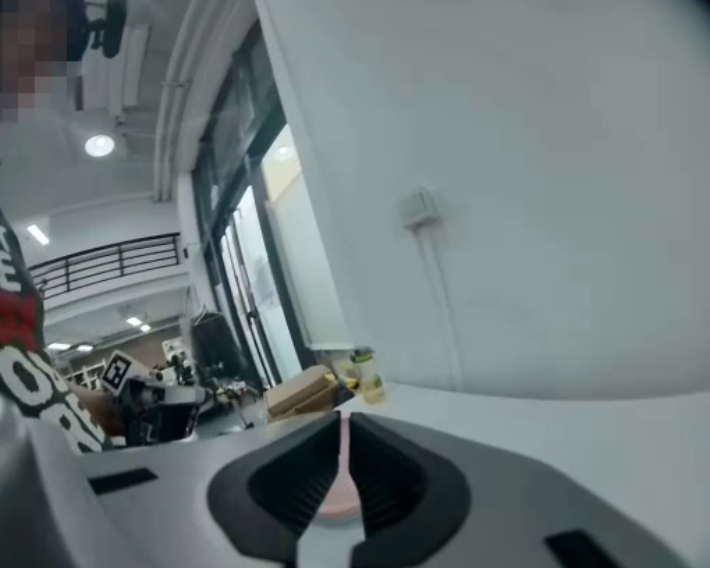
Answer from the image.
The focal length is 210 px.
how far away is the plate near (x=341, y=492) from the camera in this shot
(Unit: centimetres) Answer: 25.0 centimetres.
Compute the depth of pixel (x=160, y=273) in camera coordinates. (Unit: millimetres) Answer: 3430 millimetres.
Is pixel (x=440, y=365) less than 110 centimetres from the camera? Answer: Yes.
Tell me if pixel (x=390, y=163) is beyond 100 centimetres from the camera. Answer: No.
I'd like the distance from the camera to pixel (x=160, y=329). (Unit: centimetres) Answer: 398.4 centimetres.
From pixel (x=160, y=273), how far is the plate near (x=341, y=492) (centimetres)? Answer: 513.9 centimetres.
